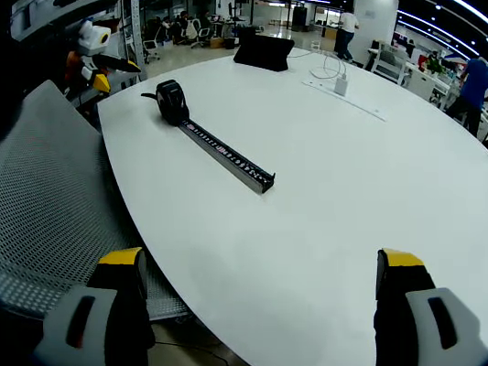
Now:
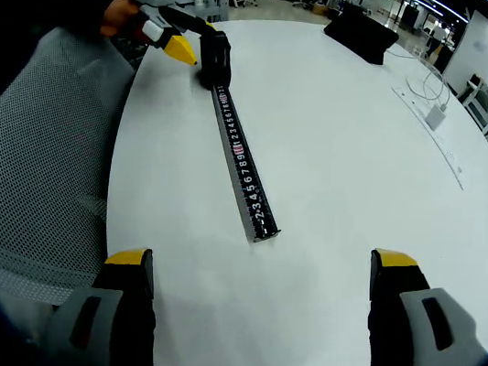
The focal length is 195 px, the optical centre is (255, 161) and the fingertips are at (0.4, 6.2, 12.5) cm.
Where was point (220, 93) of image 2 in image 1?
[186, 125]
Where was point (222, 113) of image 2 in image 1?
[197, 135]
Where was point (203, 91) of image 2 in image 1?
[173, 128]
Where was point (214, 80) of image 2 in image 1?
[178, 117]
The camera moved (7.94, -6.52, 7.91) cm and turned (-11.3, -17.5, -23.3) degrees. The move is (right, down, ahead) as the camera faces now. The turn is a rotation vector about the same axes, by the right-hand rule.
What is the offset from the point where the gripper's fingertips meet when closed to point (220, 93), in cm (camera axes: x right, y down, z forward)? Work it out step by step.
Same point in image 1: (186, 125)
Lens distortion: small
With the camera's turn undone = (186, 125) rotated by (11.3, 17.5, 23.3) degrees = (272, 73)
Disparity in x = 272 - 220 = 52 px
Pixels from centre = 272 - 255 = 17 px
Depth = (focal length × move right - pixels from centre × move ahead) / disparity = (195 × 7.94 - 17 × 7.91) / 52 = (1548.3 - 134.47) / 52 = 1413.83 / 52 = 27.2 cm
Right of the camera ≈ -5.2 cm
Down from the camera ≈ -10.1 cm
From the fingertips = (right, down, depth) - fingertips = (-5.2, -10.1, 27.2) - (0.4, 6.2, 12.5) = (-5.6, -16.3, 14.7) cm
Is that point where the fingertips would close? no
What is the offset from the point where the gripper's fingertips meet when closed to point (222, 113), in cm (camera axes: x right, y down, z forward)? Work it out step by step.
Same point in image 1: (197, 135)
Lens distortion: small
With the camera's turn undone = (197, 135) rotated by (11.3, 17.5, 23.3) degrees = (278, 87)
Disparity in x = 278 - 222 = 56 px
Pixels from centre = 278 - 255 = 23 px
Depth = (focal length × move right - pixels from centre × move ahead) / disparity = (195 × 7.94 - 23 × 7.91) / 56 = (1548.3 - 181.93) / 56 = 1366.37 / 56 = 24.4 cm
Right of the camera ≈ -4.2 cm
Down from the camera ≈ -6.2 cm
From the fingertips = (right, down, depth) - fingertips = (-4.2, -6.2, 24.4) - (0.4, 6.2, 12.5) = (-4.6, -12.4, 11.9) cm
Is that point where the fingertips would close? no
